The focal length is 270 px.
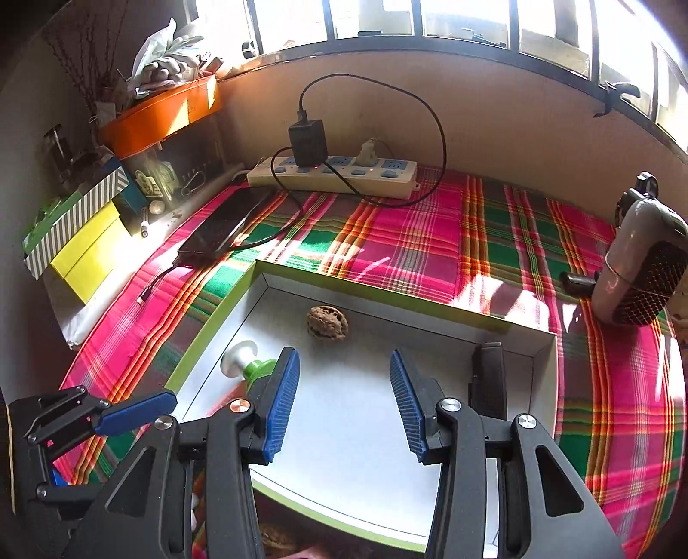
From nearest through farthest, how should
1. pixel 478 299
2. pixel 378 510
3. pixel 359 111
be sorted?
pixel 378 510, pixel 478 299, pixel 359 111

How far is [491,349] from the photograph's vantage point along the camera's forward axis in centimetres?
14.6

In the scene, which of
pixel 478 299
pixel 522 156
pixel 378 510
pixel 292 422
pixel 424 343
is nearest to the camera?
pixel 378 510

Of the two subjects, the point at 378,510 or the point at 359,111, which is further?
the point at 359,111

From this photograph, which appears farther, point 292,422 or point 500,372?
point 292,422

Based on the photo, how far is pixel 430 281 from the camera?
0.742ft

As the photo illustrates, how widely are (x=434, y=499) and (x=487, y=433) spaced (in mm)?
97

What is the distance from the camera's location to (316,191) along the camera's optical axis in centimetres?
35.9

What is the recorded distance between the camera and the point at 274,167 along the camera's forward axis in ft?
1.245

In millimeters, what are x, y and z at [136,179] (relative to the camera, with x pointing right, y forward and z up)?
(-433, 394, 228)

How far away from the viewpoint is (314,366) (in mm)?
185

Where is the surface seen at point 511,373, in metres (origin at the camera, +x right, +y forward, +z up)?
(0.125, 0.158, -0.062)

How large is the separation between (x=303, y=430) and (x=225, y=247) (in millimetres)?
217

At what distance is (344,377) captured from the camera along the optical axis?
0.177 m

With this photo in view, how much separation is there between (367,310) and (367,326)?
0.49 inches

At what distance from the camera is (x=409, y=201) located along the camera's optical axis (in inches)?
12.50

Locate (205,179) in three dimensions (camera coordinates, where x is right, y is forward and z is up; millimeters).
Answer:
(-274, 448, 219)

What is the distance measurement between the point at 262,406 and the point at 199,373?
0.129 m

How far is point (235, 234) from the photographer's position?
292 mm

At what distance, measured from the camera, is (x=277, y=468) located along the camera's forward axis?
5.44 inches

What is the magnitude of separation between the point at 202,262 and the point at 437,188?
321 mm

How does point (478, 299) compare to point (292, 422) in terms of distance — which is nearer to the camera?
point (292, 422)

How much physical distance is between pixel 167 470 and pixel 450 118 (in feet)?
1.485
